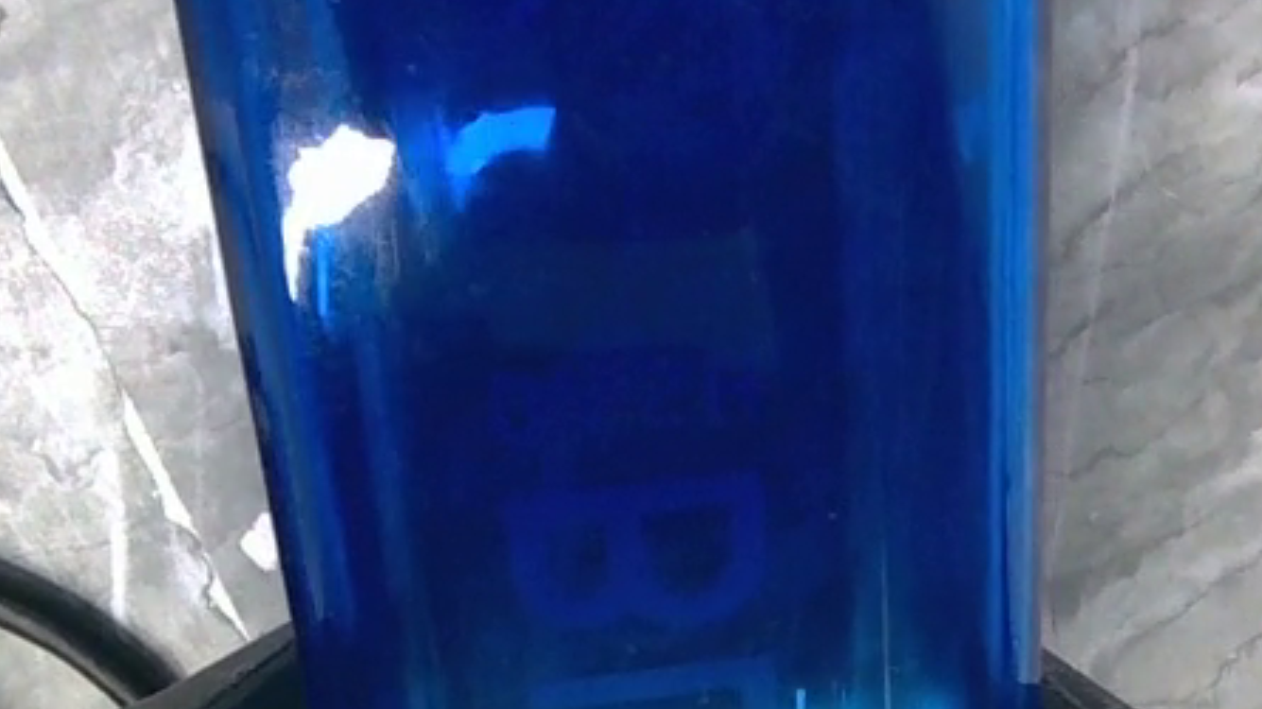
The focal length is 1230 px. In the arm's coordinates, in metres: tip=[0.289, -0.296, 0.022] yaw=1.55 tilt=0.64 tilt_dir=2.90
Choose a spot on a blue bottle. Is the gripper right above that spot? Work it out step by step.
Blue bottle: pixel (611, 43)
Where the gripper would land: (661, 636)
Offset right in the picture: about -0.008 m
Offset up in the picture: about 0.065 m
Picture right, in the arm's axes = (cos(yaw), sin(yaw)) = (cos(1.55), sin(1.55)) = (0.021, 1.000)
Picture up, in the arm's axes = (-sin(yaw), cos(yaw)) = (-1.000, 0.021)
Move = offset right * picture right + offset up * picture up = -0.008 * (0.021, 1.000) + 0.065 * (-1.000, 0.021) = (-0.065, -0.007) m
New position = tip + move = (0.289, -0.296) + (-0.065, -0.007) = (0.224, -0.303) m
Distance to move = sqrt((-0.065)^2 + (-0.007)^2) = 0.065 m
Lined up (within 0.02 m)? 0.065 >= 0.02, so no
